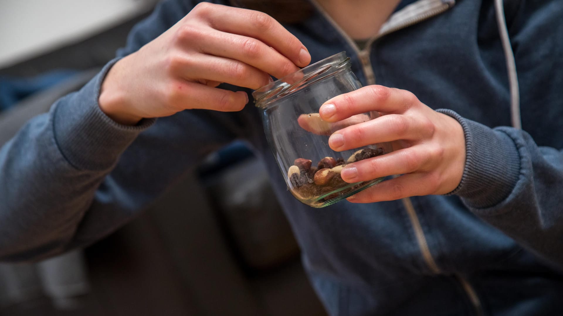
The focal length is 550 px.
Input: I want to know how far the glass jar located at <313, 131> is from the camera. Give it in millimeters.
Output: In camera coordinates, the glass jar located at <313, 131> has a depth of 436 mm.
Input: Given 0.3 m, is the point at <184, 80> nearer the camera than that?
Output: No
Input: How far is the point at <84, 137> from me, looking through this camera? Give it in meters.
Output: From the lens, the point at <84, 137> is about 0.525 m away.
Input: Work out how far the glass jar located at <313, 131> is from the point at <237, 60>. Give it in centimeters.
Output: Between the glass jar located at <313, 131> and the point at <237, 60>, the distance is 8.3 cm.
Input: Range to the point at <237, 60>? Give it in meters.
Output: Looking through the camera, the point at <237, 60> is about 0.442 m away.
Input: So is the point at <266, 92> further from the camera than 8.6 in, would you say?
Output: Yes
